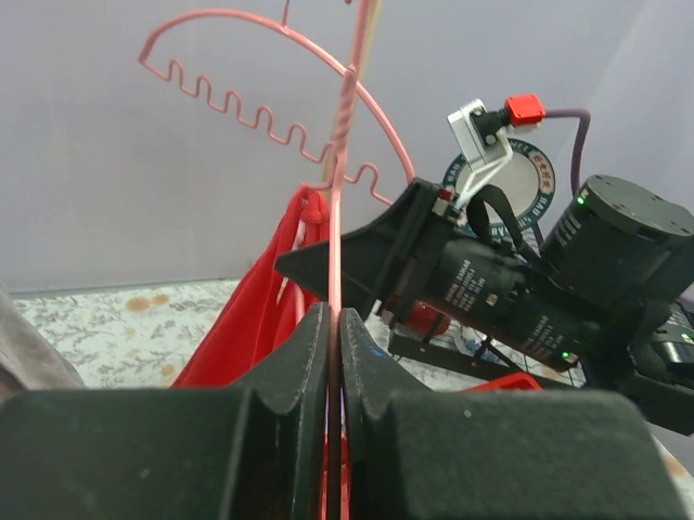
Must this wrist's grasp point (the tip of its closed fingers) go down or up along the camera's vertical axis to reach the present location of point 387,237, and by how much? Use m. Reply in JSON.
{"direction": "up", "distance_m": 0.034}

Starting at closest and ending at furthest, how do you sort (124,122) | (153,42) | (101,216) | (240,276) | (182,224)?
(153,42) → (124,122) → (101,216) → (182,224) → (240,276)

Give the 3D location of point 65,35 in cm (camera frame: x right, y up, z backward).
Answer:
(-36.1, 30.3, -55.6)

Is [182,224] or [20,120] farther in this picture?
[182,224]

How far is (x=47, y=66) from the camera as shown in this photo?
57.1cm

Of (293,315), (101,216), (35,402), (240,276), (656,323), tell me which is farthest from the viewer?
(240,276)

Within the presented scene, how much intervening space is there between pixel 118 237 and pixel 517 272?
0.72 metres

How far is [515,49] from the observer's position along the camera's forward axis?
790 mm

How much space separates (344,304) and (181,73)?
51.2cm

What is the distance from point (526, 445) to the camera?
3.1 cm

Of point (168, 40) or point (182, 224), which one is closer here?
point (168, 40)

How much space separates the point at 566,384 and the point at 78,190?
2.950 ft

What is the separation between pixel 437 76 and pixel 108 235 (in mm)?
660

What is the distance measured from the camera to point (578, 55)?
0.84 meters

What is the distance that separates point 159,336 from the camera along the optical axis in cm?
73.4

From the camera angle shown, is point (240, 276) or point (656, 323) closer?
point (656, 323)

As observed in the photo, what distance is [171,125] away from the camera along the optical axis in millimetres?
676

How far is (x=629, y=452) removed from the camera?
0.100 ft

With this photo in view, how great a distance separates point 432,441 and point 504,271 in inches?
9.68

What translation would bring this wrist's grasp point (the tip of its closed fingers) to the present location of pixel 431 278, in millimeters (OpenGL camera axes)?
(59, 9, -118)

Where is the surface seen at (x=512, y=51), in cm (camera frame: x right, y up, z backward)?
(32.7, 39.9, -79.1)

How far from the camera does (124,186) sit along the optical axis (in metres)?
0.71

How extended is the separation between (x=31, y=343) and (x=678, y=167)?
1.01 metres

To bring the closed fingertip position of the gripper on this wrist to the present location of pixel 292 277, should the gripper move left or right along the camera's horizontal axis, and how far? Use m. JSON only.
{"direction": "left", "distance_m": 0.031}

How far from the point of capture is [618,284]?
0.739ft

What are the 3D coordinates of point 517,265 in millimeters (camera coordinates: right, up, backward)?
(112, -1, -264)

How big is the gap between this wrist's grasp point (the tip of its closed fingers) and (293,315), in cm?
16.8
